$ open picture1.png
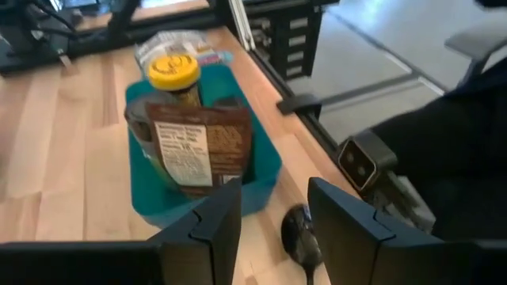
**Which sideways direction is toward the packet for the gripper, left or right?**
left

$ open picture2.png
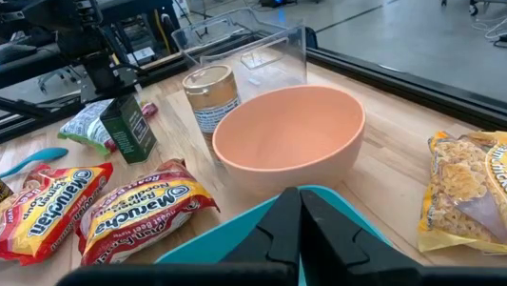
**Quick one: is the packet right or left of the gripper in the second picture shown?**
left

